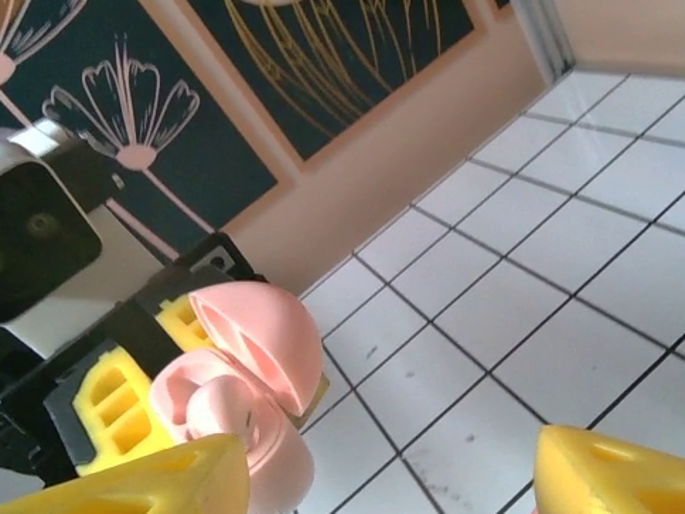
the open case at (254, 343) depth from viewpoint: 118 mm.
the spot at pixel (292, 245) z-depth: 775 mm.
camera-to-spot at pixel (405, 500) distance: 424 mm.
